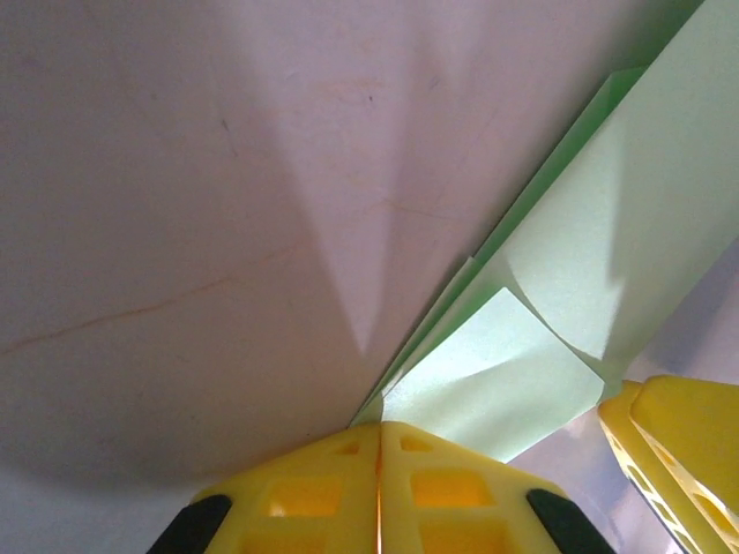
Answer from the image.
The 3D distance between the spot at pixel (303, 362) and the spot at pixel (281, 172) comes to 3.1 cm.
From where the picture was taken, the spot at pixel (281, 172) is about 5.9 cm away.
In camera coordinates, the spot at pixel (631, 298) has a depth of 11.7 cm.
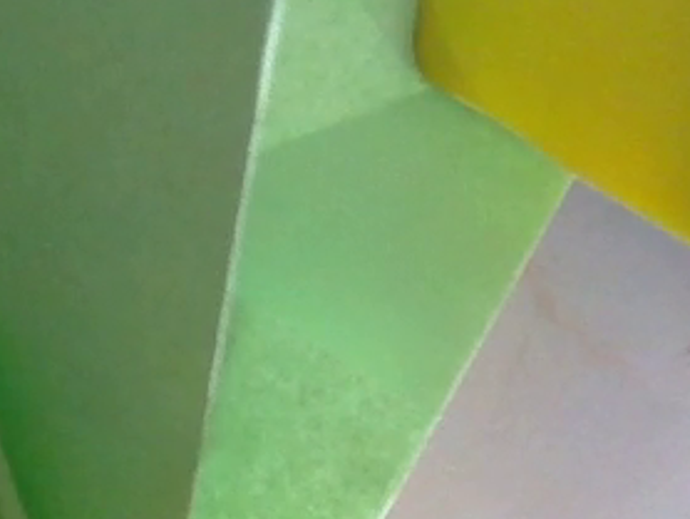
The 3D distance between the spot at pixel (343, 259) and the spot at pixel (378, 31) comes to 2.2 cm.
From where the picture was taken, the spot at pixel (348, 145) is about 9.5 cm away.
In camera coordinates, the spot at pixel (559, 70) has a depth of 8.0 cm.
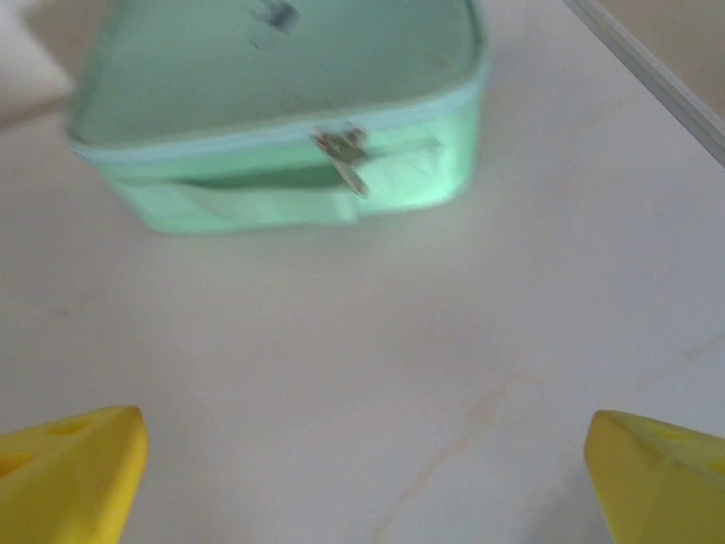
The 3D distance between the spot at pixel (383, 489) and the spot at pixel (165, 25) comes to 31.6 cm.
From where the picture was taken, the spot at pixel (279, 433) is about 24.3 cm away.
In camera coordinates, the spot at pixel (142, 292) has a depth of 30.3 cm.
